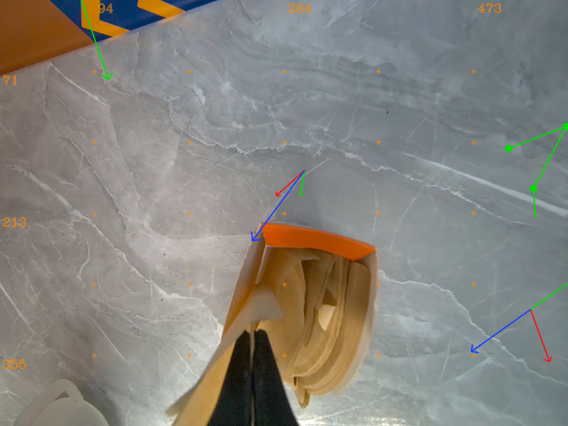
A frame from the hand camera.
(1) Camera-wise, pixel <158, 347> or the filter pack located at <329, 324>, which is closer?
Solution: the filter pack located at <329, 324>
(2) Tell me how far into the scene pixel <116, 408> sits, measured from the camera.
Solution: 22.9 cm
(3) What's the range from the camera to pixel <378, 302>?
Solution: 21.6 cm
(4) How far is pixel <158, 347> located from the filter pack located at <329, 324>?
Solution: 19.3 cm
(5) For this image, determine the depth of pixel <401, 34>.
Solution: 23.5 cm
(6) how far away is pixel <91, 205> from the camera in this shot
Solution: 25.3 cm
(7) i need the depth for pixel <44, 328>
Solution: 24.5 cm
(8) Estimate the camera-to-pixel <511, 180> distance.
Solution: 21.6 cm
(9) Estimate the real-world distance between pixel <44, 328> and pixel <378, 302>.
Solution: 35.8 cm
